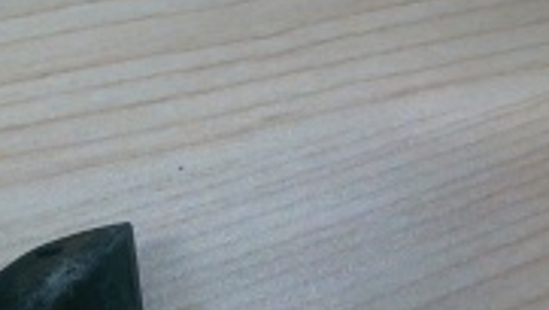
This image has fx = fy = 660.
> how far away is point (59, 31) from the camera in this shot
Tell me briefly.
About 13.9 cm from the camera.
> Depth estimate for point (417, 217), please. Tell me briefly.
10.5 cm or so.
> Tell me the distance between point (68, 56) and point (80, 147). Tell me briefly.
2.1 cm or so.
